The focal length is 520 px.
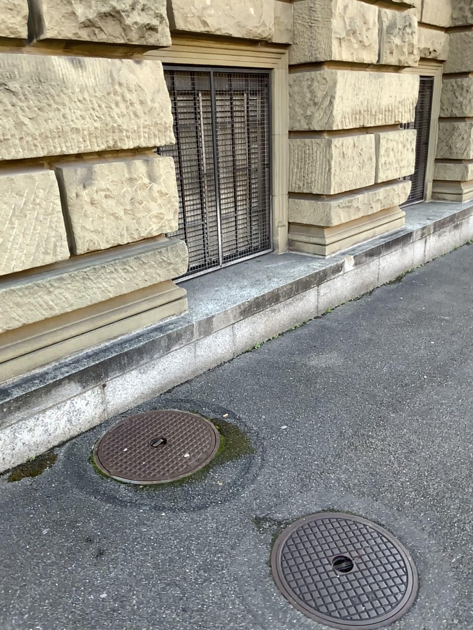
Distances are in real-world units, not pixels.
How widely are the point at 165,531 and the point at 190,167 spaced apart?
2.72 m

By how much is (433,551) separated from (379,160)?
12.6 ft

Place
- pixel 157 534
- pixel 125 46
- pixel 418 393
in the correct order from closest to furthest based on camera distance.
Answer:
pixel 157 534, pixel 125 46, pixel 418 393

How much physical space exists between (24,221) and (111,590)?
1.63 m

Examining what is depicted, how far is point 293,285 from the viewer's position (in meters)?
4.12

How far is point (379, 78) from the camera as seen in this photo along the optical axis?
15.3 ft

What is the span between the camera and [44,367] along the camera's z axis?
2.73 m

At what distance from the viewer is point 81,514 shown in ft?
7.32

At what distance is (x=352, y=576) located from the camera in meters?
1.94

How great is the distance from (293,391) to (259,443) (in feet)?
1.95

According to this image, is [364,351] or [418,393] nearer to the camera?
[418,393]

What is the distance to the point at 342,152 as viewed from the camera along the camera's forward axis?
452 cm

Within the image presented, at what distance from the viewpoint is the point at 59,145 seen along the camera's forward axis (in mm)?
2492

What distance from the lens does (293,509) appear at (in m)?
2.25

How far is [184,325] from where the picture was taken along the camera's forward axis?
3.28 m

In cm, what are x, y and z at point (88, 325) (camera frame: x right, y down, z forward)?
(-82, 9, 291)

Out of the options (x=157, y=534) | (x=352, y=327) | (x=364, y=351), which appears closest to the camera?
(x=157, y=534)

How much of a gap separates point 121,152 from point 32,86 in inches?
22.0

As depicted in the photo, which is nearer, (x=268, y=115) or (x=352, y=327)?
(x=352, y=327)

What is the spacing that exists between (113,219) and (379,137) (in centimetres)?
308

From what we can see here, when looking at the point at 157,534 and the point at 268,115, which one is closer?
the point at 157,534

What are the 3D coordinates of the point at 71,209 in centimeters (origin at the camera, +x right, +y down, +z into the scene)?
(-83, -50, 265)

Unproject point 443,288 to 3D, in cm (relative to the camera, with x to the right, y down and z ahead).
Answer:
(199, -19, 498)
